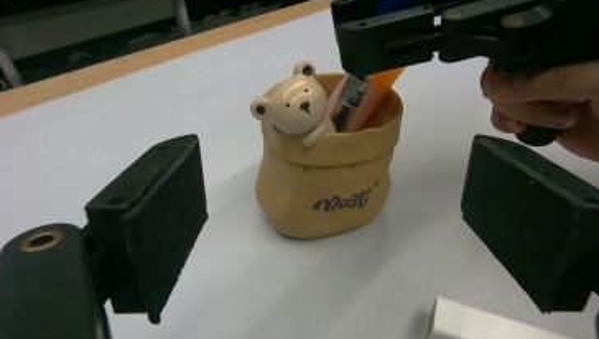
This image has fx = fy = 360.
What distance separates the spot at x=422, y=338 from the bear pot near x=328, y=168 in cm? Reply in plain English.
=> Estimated: 9.7cm.
I'd like to know which is nearer the camera: the spot at x=571, y=290 or the spot at x=422, y=338. Reply in plain English.
=> Pretty sure it's the spot at x=571, y=290.
Please give distance of the spot at x=471, y=101 from the spot at x=158, y=204. Report lengths in cm. Reply in plain English.
=> About 34.6cm.
Give the 3D distance separating the spot at x=580, y=326 and the spot at x=486, y=211. Report lengths in cm. Reply in plain English.
=> Around 14.3cm, point to point.
